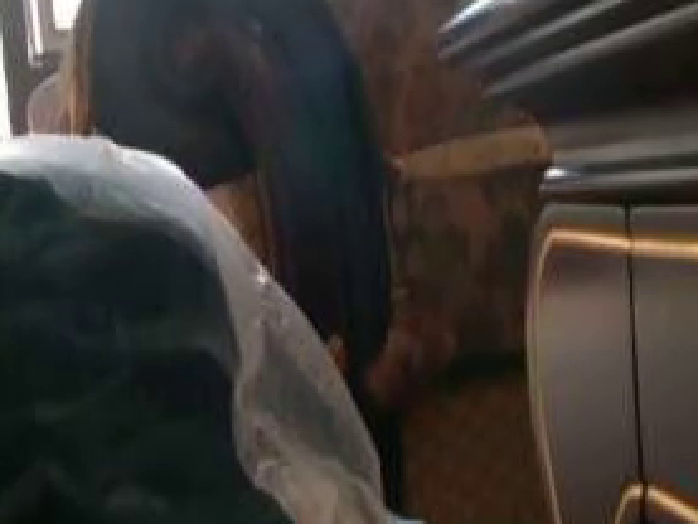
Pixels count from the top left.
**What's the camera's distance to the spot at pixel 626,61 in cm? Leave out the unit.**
38.6

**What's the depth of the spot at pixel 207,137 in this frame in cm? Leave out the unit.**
87.0

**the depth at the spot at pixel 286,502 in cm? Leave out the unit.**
20.4

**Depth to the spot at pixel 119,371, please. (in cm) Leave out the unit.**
22.2

